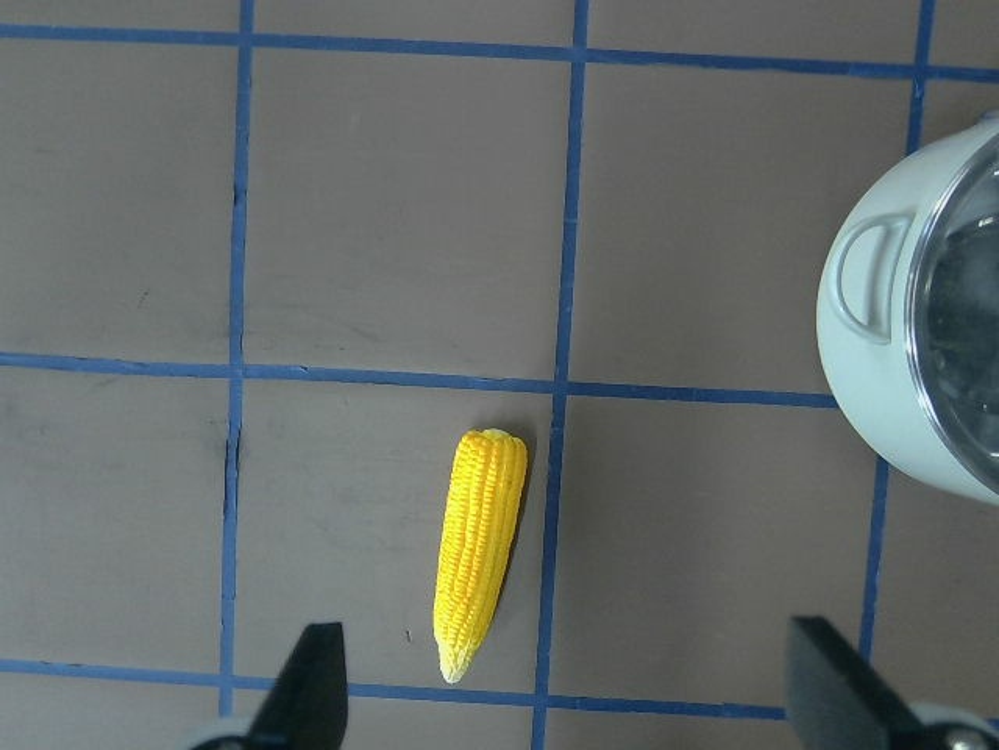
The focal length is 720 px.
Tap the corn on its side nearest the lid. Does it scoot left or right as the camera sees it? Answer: left
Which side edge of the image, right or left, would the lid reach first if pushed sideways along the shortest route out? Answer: right
